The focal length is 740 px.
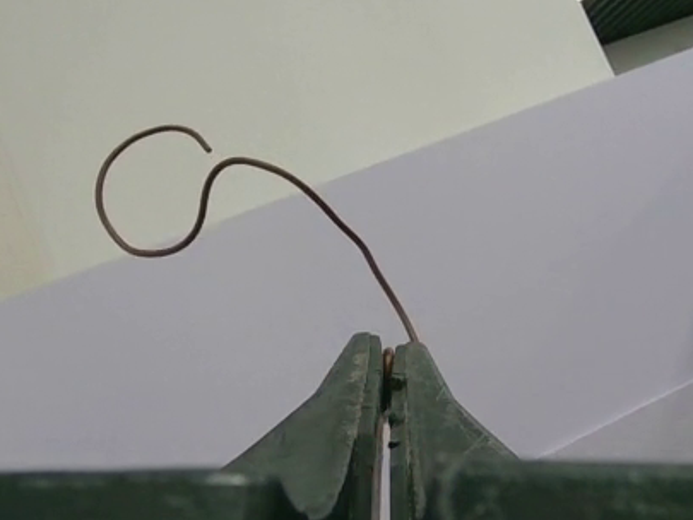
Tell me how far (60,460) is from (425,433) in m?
0.65

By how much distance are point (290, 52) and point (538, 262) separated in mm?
371

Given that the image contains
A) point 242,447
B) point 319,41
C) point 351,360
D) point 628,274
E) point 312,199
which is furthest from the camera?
point 319,41

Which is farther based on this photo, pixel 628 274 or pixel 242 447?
pixel 628 274

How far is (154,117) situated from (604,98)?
1.662 feet

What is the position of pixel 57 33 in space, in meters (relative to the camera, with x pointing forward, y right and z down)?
(0.814, -0.309, -0.243)

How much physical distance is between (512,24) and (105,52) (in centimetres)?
48.7

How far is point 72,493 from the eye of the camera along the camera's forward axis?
35 millimetres

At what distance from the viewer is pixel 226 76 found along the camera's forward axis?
842 millimetres

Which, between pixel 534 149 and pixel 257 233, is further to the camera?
pixel 534 149

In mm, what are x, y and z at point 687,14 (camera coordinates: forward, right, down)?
(4248, 2022, -1456)

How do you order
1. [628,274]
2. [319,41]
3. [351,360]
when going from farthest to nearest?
[319,41] > [628,274] > [351,360]

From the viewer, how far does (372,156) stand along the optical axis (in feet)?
2.82

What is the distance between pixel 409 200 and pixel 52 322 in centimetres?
36.4

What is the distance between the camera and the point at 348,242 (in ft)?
2.48

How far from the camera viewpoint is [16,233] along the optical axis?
77.6cm

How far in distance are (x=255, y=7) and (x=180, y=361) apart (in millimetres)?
419

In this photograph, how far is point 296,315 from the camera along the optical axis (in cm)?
73.3

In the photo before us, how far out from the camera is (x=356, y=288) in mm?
749

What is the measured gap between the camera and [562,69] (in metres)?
0.93

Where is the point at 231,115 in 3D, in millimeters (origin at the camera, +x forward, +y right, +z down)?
(836, -126, -161)

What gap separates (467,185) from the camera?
78.9 cm

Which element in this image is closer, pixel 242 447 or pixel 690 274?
pixel 242 447
